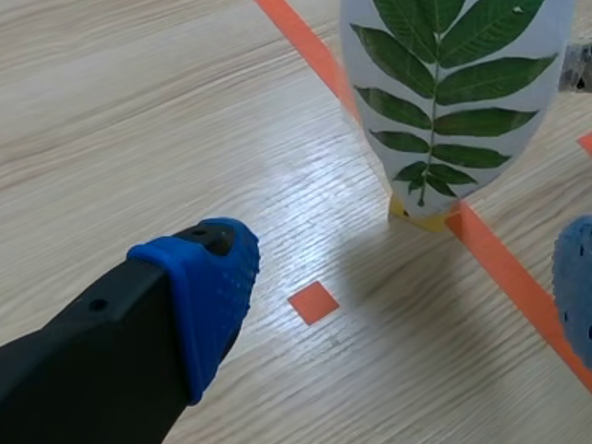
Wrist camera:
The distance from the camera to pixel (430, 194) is 28.0 cm.
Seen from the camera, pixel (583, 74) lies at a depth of 24.4 cm.
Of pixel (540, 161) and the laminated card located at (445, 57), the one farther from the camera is pixel (540, 161).
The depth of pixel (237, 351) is 30.3 cm.
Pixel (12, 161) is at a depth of 37.3 cm.
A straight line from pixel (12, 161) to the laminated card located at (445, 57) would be 28.1 cm long.
